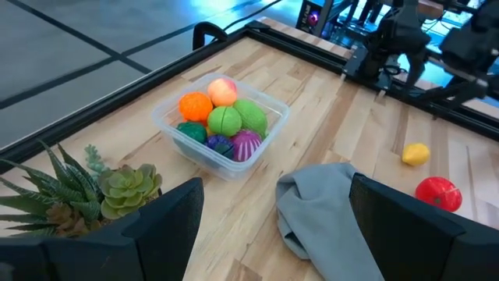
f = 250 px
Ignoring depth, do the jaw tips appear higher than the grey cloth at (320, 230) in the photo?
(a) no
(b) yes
(b)
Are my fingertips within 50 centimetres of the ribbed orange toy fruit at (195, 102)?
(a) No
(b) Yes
(b)
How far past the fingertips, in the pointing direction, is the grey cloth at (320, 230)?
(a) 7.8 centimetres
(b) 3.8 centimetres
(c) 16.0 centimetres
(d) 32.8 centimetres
(c)
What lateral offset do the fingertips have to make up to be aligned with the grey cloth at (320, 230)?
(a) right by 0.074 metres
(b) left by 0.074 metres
(a)
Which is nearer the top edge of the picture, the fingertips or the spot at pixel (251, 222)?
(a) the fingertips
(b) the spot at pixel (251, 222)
(a)
